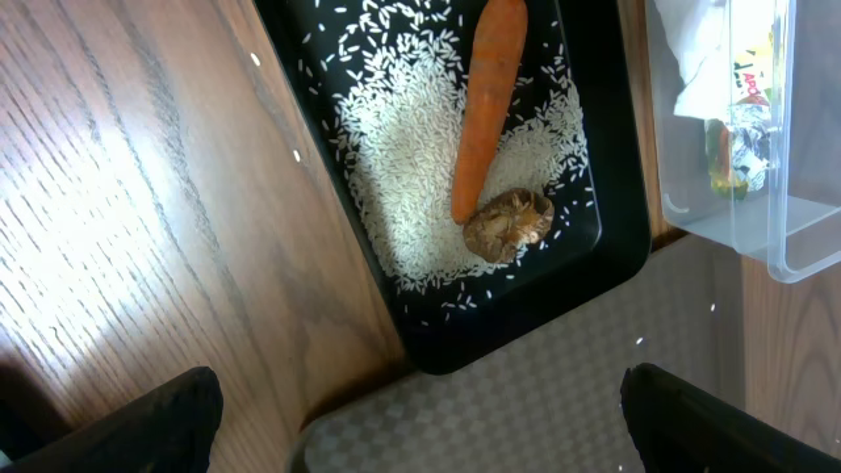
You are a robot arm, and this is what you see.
How far in front of the tool tip does the shallow black tray at <585, 264> sit along the gripper's axis, ignoring sideways offset?
Answer: 215 millimeters.
How far in front of the tool tip does the carrot at <503, 20> sit along the gripper's axis, ignoring sideways offset?
Answer: 193 millimeters.
How much left-right adjustment before the fingers are lined up with the carrot at <503, 20>?
Answer: Right: 44 millimeters.
What's the image-vertical offset of the carrot at <503, 20> from the gripper's line in the wrist camera?
Answer: Up: 77 millimeters.
hmm, the shallow black tray at <585, 264>... left of my hand or right?
Answer: Right.
